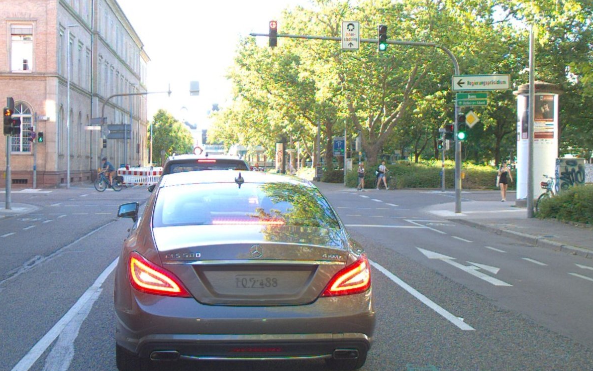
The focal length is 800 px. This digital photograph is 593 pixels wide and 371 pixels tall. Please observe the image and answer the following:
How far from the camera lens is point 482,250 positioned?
15.4 meters

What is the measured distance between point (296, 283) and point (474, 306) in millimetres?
4481

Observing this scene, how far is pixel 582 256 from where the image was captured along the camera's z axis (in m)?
15.0

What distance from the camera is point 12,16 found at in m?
42.8

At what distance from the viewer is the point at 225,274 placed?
16.6 ft

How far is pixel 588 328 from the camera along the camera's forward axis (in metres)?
7.98

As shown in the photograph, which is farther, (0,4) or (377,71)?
(377,71)

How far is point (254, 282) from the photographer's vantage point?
5109mm

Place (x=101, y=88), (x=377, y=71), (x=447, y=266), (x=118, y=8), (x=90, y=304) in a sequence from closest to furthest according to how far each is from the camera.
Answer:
(x=90, y=304) < (x=447, y=266) < (x=377, y=71) < (x=101, y=88) < (x=118, y=8)

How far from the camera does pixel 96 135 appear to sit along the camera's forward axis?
5557 cm

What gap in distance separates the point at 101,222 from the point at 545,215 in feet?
39.7

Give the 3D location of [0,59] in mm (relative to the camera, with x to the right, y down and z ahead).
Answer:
(-16216, -6588, 42784)

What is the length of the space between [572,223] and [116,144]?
174 ft

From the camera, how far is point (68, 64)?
43.5 meters

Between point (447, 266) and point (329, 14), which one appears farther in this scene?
point (329, 14)

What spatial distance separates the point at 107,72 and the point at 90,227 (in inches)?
1743

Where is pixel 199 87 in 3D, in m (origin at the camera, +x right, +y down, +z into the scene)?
(-5.80, -5.56, 47.53)

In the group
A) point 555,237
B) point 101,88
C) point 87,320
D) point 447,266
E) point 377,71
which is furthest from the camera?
point 101,88

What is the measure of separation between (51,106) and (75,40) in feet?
23.6

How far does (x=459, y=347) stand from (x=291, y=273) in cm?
242

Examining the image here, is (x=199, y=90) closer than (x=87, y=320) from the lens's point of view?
No

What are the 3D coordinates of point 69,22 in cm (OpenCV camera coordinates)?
(-1359, -930, 4703)

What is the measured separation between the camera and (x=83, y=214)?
76.9ft
